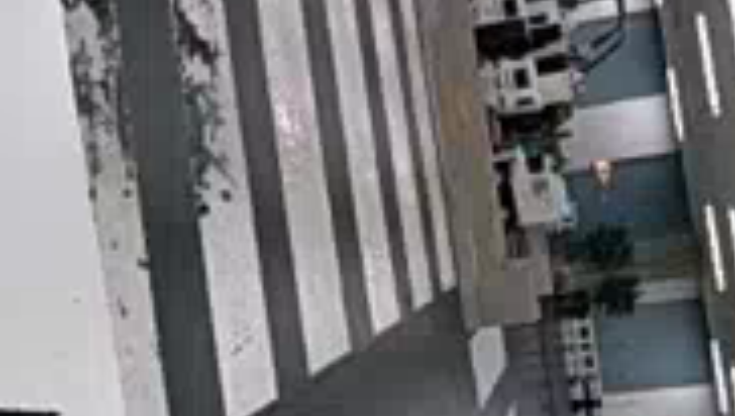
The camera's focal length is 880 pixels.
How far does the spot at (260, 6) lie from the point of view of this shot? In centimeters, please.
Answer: 329.6 cm
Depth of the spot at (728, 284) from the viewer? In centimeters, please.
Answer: 1143.5 cm
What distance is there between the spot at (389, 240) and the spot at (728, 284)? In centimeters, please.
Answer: 815.5 cm
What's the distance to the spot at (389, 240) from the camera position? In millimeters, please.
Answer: 4755 mm
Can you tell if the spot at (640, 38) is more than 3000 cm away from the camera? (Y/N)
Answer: N
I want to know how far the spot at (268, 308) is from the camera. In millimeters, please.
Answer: 2966 mm
